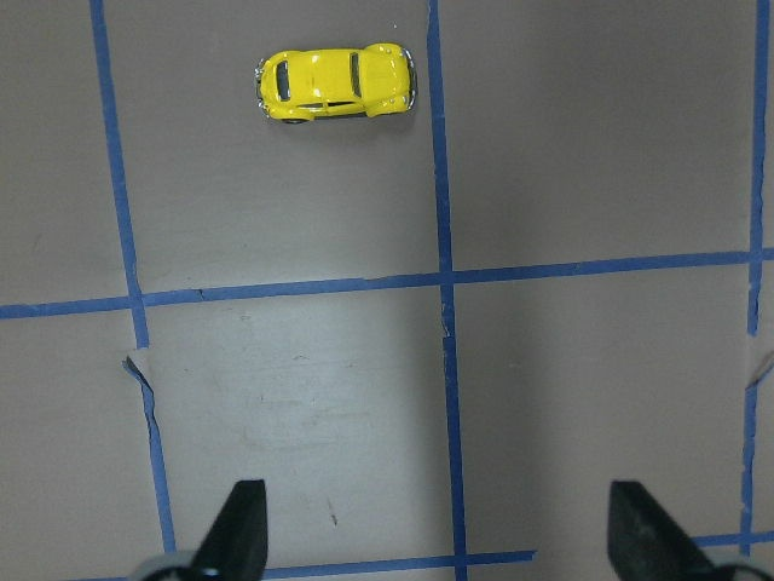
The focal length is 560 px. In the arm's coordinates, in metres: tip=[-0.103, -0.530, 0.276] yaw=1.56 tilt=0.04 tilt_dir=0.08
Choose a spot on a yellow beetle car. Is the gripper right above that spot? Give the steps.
Yellow beetle car: at (302, 85)
Where the gripper would land: (404, 313)
Gap right in the picture ≈ -0.071 m
Gap up in the picture ≈ 0.168 m
Picture right, in the arm's axes = (cos(yaw), sin(yaw)) = (cos(1.56), sin(1.56)) = (0.011, 1.000)
Picture up, in the arm's axes = (-sin(yaw), cos(yaw)) = (-1.000, 0.011)
Move = gap right * picture right + gap up * picture up = -0.071 * (0.011, 1.000) + 0.168 * (-1.000, 0.011) = (-0.169, -0.069) m
Target = tip + move = (-0.103, -0.530) + (-0.169, -0.069) = (-0.272, -0.599) m
Distance to move = sqrt((-0.169)^2 + (-0.069)^2) = 0.183 m
Lined up (within 0.02 m)? 0.183 >= 0.02, so no
